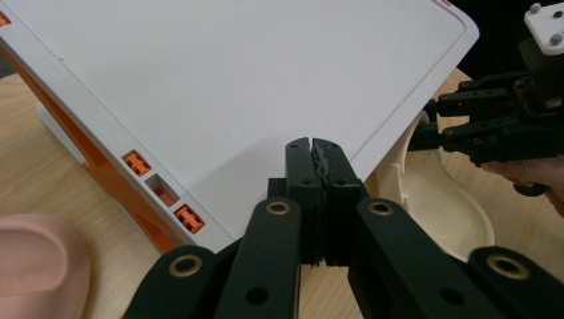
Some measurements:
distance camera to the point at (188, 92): 4.7 inches.
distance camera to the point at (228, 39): 5.7 inches.
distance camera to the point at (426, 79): 6.7 inches.
